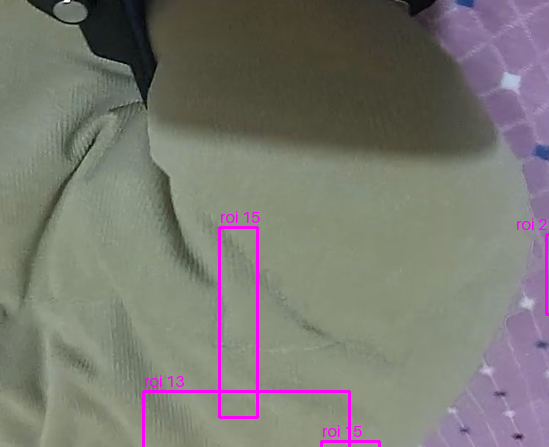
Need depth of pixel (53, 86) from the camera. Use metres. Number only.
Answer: 0.145
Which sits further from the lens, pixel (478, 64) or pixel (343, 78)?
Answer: pixel (478, 64)
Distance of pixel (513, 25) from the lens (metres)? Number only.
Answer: 0.159
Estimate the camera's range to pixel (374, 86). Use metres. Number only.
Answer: 0.087
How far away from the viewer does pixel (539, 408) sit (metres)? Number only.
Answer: 0.289
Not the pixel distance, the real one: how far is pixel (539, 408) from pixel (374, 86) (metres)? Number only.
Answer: 0.332
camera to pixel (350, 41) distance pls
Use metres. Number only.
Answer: 0.083
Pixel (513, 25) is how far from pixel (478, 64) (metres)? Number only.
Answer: 0.025
